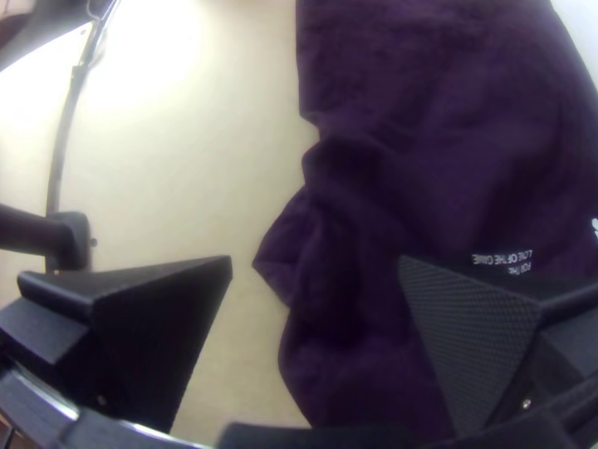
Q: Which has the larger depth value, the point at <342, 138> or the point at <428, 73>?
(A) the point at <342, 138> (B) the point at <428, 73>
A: B
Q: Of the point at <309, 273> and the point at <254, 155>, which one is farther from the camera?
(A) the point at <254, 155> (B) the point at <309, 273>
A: A
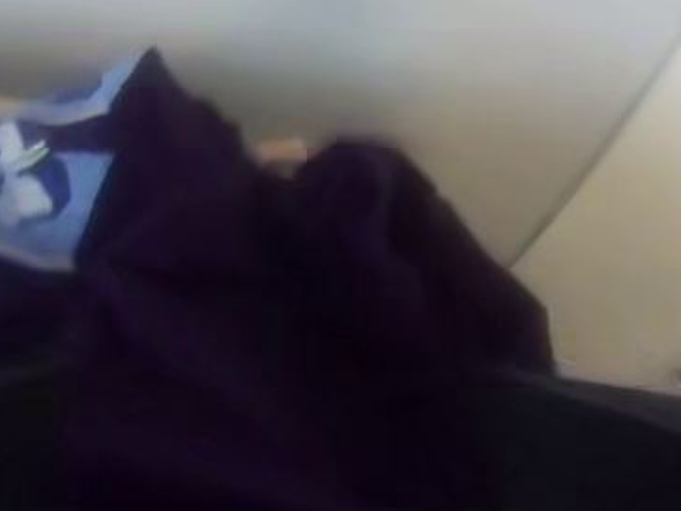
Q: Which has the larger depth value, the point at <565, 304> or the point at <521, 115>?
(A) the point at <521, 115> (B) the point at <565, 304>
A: B
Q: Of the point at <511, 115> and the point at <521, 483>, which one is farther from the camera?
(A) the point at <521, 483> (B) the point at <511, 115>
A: B
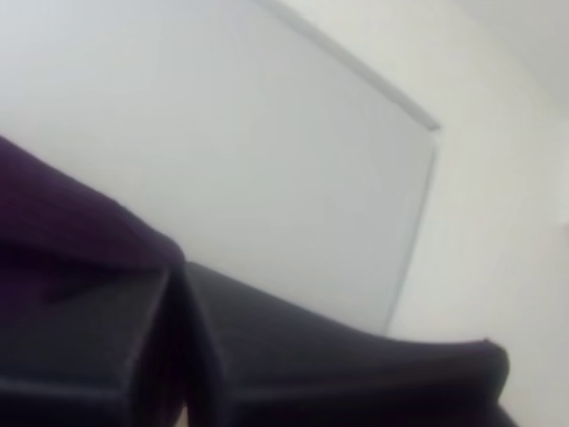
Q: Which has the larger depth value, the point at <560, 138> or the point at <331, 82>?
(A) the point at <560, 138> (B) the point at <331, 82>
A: A
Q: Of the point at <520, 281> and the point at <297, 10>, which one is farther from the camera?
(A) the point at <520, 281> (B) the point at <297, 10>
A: A
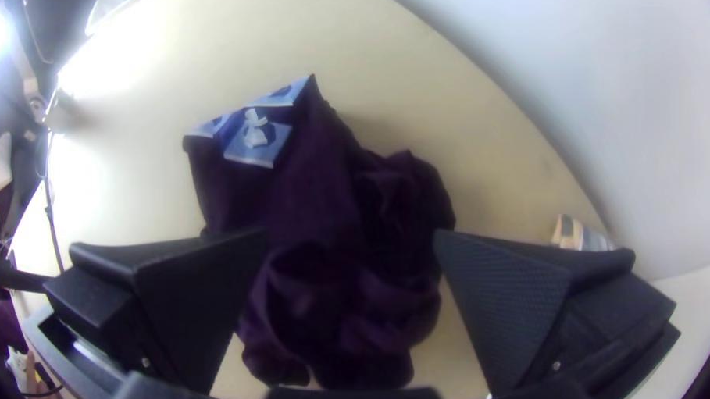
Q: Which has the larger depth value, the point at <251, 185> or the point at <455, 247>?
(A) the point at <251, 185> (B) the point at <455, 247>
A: A
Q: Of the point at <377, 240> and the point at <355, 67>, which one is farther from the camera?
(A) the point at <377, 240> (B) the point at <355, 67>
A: B
